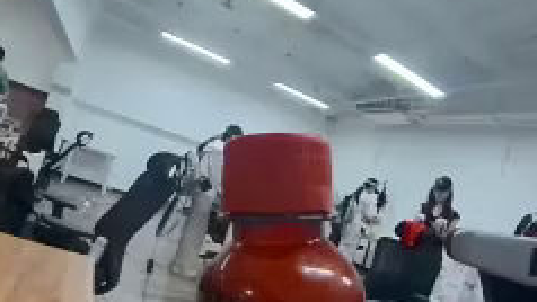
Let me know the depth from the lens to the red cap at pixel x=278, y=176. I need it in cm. The red cap at pixel x=278, y=176 is at a depth of 9.5 centimetres.
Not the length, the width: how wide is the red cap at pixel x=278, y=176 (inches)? Edge to edge, the red cap at pixel x=278, y=176 spans 1.2 inches.
